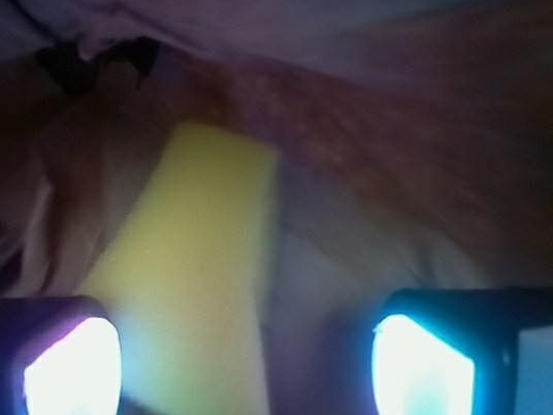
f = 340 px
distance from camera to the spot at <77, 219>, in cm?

8.0

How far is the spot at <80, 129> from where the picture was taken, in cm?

8.4

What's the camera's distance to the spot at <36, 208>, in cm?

7.7

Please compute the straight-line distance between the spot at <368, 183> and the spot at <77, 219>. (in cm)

7.7

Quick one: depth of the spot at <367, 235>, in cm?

10.1

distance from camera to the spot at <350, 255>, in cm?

10.1

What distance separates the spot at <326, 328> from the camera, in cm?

9.6

